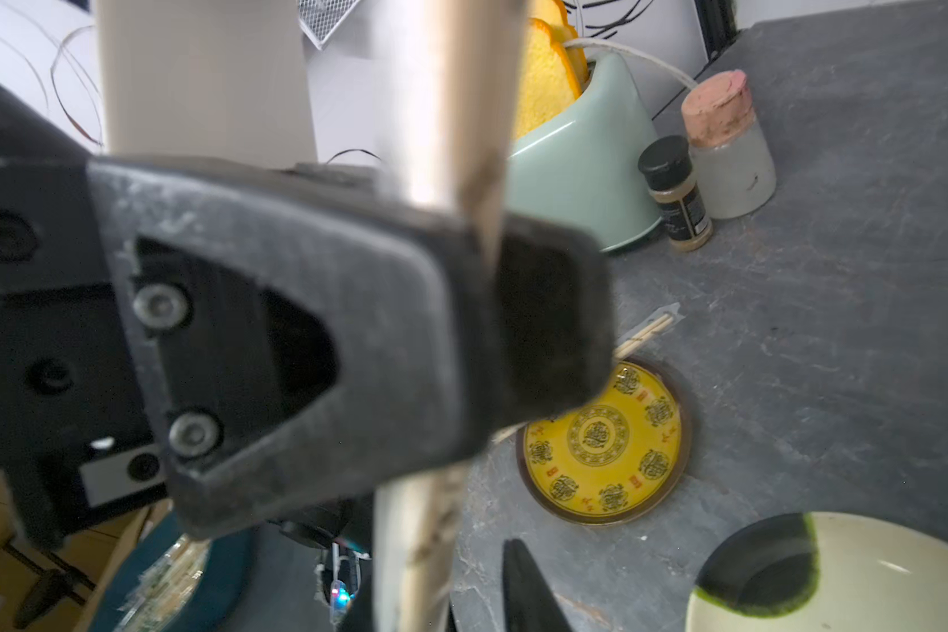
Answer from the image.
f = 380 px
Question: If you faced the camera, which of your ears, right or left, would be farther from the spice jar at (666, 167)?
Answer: right

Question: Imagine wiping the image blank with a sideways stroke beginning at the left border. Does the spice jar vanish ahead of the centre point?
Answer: no

